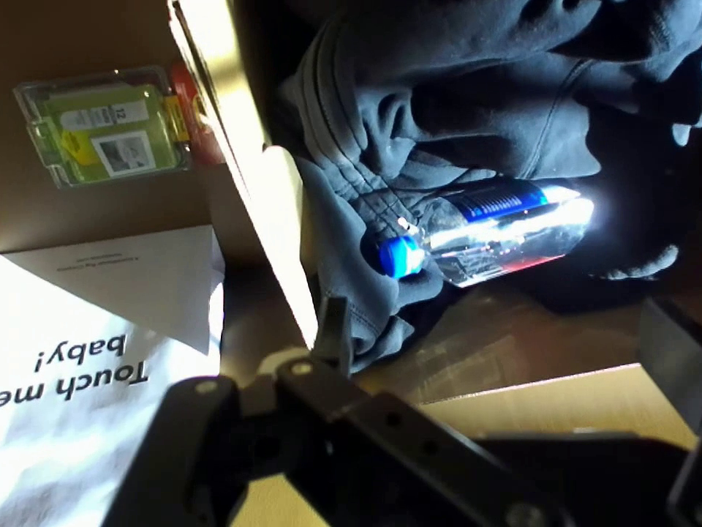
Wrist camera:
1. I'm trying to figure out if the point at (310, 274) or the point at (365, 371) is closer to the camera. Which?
The point at (310, 274)
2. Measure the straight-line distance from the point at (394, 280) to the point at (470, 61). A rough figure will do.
18 cm
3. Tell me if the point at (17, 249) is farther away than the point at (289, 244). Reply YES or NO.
YES
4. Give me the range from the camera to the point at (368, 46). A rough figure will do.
32 cm
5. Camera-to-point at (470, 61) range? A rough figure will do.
32 cm
